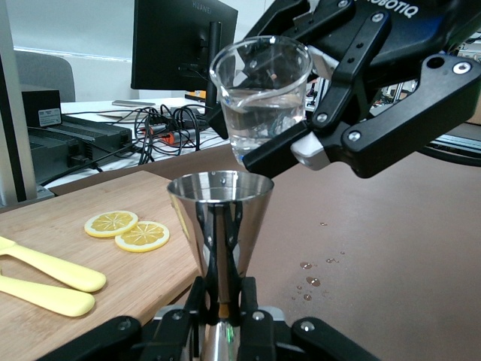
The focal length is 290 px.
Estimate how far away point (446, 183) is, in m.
0.749
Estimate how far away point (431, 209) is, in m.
0.578
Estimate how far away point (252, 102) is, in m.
0.154
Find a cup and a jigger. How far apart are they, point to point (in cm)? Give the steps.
Cup: pixel (259, 74), depth ≈ 15.4 cm
Jigger: pixel (221, 204), depth ≈ 10.6 cm
Offset across the image ≈ 6.7 cm
Depth offset = 15.4 − 10.6 = 4.8 cm
Total distance = √(offset across the image² + depth offset²) = √(6.7² + 4.8²) = 8.2 cm
